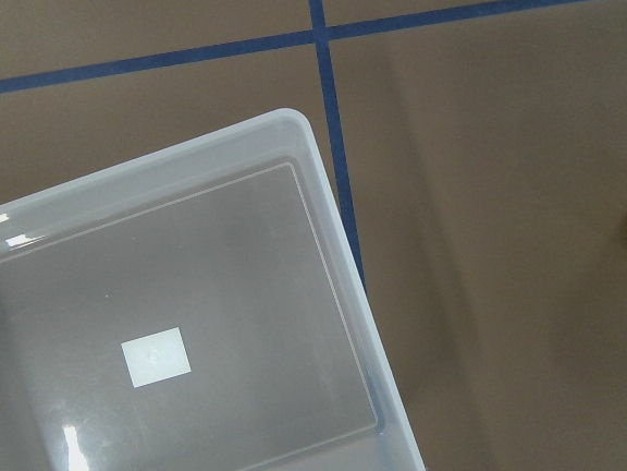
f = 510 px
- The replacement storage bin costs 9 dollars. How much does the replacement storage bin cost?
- 9 dollars.
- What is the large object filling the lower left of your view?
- It is a translucent plastic bin or tray.
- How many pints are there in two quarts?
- Four pints.
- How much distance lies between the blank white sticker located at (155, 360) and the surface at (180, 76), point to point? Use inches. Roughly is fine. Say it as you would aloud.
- Eight inches
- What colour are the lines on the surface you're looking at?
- Dark blue.
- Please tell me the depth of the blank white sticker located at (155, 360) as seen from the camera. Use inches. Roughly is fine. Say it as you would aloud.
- Fifteen inches
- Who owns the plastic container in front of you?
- I can't tell from the photo.
